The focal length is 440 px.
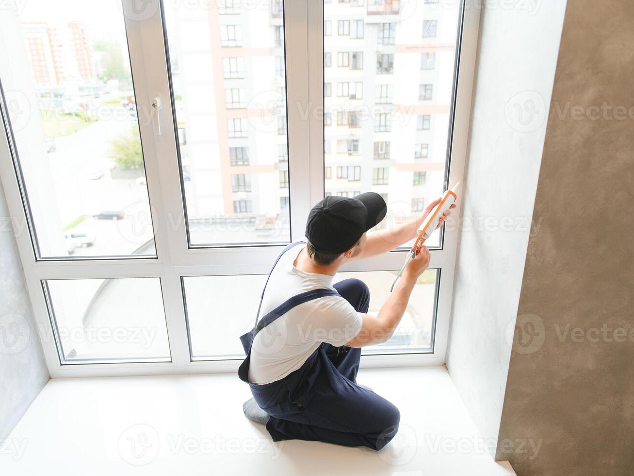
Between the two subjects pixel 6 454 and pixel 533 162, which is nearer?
pixel 533 162

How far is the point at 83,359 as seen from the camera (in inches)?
75.8

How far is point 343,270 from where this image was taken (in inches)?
70.9

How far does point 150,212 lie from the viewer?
1678 mm

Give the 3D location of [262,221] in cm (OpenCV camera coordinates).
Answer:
(-22, -7, 176)

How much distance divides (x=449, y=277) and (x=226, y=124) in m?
1.08

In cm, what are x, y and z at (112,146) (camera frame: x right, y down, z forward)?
(-76, -34, 161)

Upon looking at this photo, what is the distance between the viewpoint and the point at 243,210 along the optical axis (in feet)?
5.68

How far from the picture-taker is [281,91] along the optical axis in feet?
5.25

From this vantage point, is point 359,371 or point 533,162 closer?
point 533,162

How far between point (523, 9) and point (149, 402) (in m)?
1.91

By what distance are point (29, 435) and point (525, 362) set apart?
1791mm

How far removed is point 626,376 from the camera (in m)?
1.47

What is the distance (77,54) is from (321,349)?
1.35 meters

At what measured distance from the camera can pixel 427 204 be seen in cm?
171

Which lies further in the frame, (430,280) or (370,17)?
(430,280)

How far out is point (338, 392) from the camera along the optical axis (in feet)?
5.02

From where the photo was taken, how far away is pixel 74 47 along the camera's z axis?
4.91 ft

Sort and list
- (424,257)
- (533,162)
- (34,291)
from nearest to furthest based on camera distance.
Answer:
(533,162), (424,257), (34,291)

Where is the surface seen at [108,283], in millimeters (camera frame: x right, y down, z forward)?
(-875, 191, 1812)

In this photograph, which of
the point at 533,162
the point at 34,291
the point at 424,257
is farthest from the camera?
the point at 34,291

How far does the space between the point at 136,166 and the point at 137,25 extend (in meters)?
0.49

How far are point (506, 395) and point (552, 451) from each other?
1.03ft
